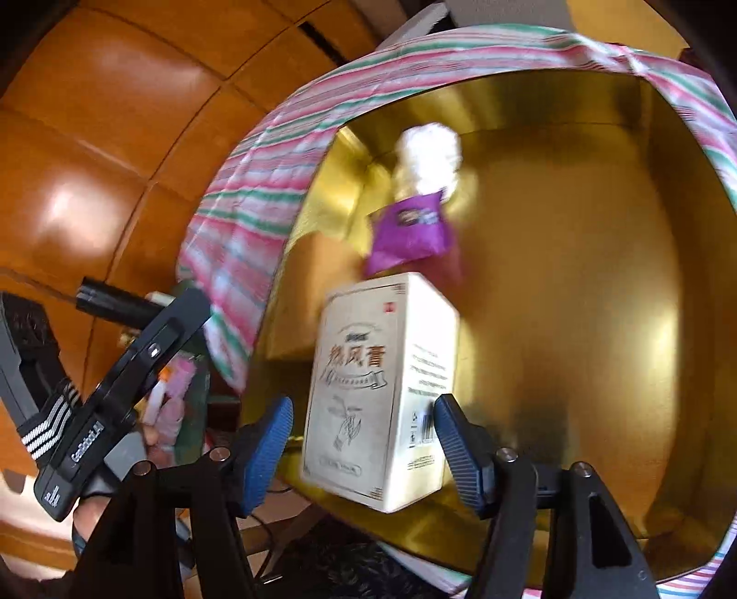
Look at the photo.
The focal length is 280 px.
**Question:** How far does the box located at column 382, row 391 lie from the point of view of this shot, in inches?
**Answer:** 4.2 inches

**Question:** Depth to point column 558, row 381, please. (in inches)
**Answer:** 4.6 inches

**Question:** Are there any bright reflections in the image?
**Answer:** Yes, light reflects off the shiny gold tray and the glossy brown tiled surface.

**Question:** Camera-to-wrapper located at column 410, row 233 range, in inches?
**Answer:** 6.2 inches

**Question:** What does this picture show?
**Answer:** A black gripper with blue finger pads is positioned around a white carton in a shiny gold tray, which also holds a purple packet and a crumpled white item.

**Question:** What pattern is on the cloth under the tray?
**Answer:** Pink, green and white stripes

